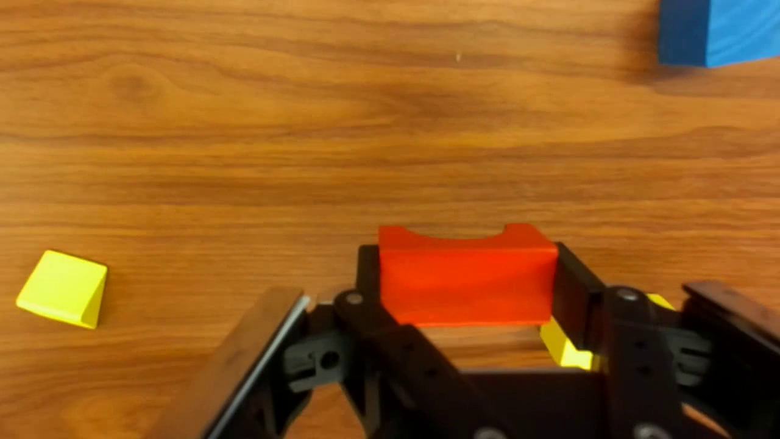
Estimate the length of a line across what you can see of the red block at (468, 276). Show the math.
Actual size ≈ 3.0 cm
Edge pixels: (468, 239), (469, 326)
Size in the image = sqrt((469 - 468)^2 + (326 - 239)^2) = 87 px
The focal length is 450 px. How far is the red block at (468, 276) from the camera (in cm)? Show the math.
Distance from the camera = focal length * actual size / size in the image = 450 * 3.0 / 87 = 15.5 cm
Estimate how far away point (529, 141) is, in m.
0.215
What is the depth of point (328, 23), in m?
0.193
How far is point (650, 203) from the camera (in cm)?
23.0
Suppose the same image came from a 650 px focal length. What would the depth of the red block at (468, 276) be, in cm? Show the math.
Distance from the camera = focal length * actual size / size in the image = 650 * 3.0 / 87 = 22.4 cm
